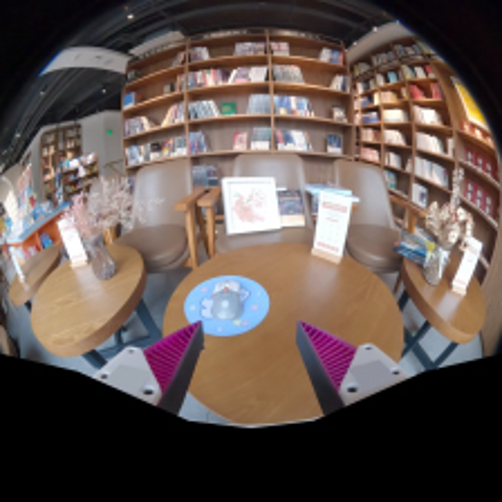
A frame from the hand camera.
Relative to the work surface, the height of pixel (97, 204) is 246 mm.
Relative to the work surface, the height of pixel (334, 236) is 81 mm.
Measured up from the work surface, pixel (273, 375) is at 0 mm.
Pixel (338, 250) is 39 mm above the work surface.
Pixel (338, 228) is 110 mm above the work surface.
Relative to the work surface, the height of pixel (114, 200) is 242 mm.
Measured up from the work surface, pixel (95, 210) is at 232 mm.
